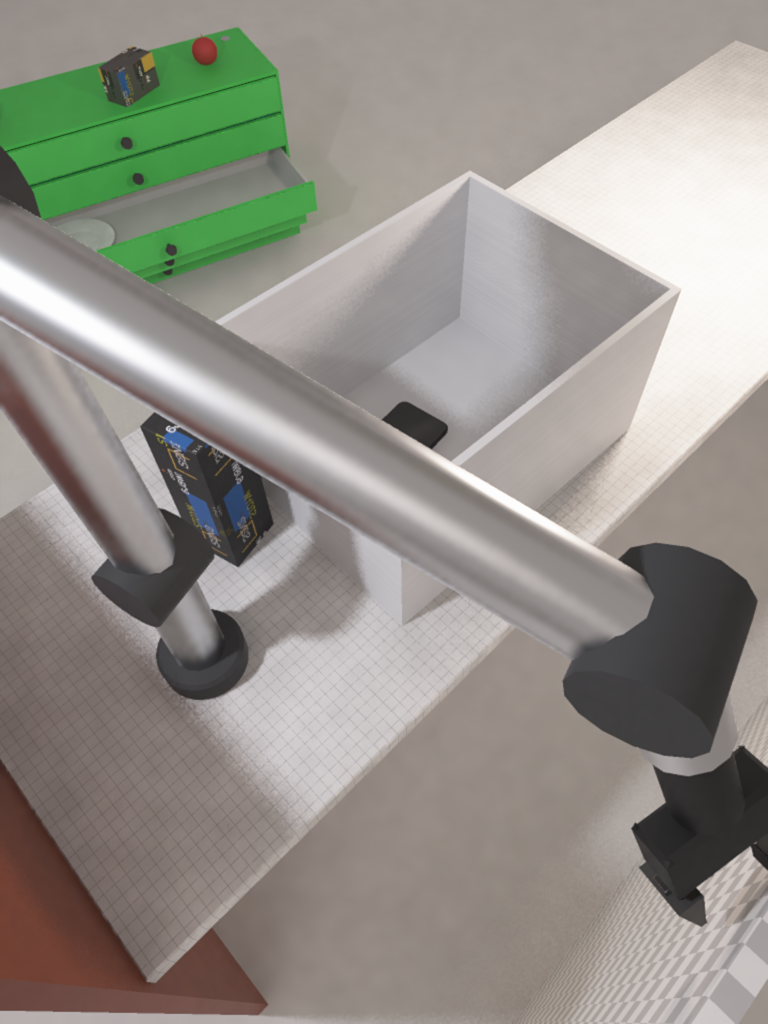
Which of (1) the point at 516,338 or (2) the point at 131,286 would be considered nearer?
(2) the point at 131,286

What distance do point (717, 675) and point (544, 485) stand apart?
0.543 metres

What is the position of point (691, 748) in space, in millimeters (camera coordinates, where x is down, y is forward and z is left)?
(106, 336, -137)

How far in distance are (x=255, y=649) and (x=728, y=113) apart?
50.46 inches

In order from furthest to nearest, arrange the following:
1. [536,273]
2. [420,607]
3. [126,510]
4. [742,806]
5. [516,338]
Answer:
[516,338] > [536,273] > [420,607] > [126,510] > [742,806]

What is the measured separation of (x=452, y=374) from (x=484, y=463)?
0.351 meters

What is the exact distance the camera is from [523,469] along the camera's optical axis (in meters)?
0.774

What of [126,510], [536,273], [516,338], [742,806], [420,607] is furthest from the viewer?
[516,338]

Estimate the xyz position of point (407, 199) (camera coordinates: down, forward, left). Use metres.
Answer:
(-0.961, 2.311, -0.072)

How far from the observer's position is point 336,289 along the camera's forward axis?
2.795ft

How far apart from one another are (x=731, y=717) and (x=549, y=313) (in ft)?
2.168

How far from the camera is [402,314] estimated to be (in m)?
0.972

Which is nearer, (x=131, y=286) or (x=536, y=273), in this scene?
(x=131, y=286)

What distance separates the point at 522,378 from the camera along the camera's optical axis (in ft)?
3.297

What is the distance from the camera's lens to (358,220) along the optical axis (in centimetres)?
225.9

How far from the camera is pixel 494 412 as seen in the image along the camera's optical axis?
97.3 centimetres

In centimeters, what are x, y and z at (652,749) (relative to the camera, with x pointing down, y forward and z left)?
(11.3, 35.7, -12.8)

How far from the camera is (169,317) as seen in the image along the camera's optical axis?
0.343m

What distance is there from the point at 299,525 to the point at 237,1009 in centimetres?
65.1

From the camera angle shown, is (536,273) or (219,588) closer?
(219,588)

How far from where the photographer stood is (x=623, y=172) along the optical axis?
4.155ft

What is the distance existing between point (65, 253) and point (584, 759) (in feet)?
4.146

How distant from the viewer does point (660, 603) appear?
0.335 m
